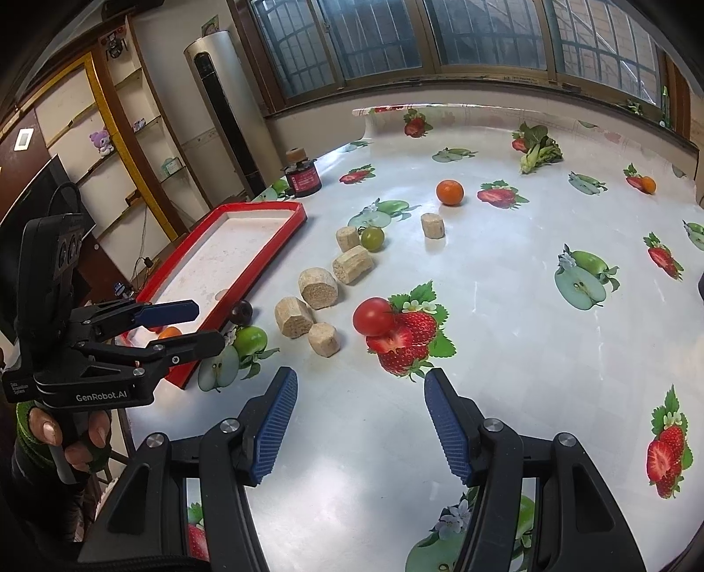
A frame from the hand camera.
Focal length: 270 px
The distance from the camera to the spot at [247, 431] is 3 in.
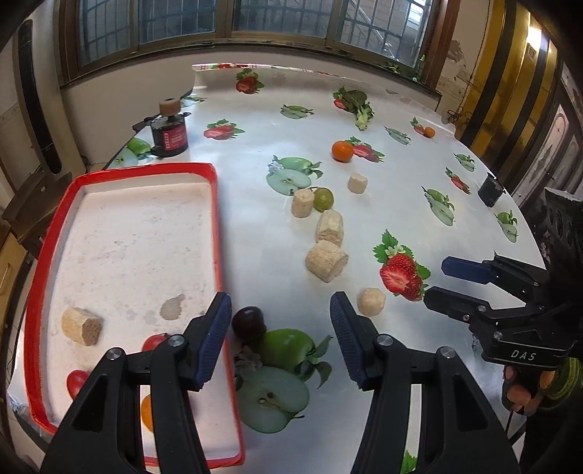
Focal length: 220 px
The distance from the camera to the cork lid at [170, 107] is 10 in.
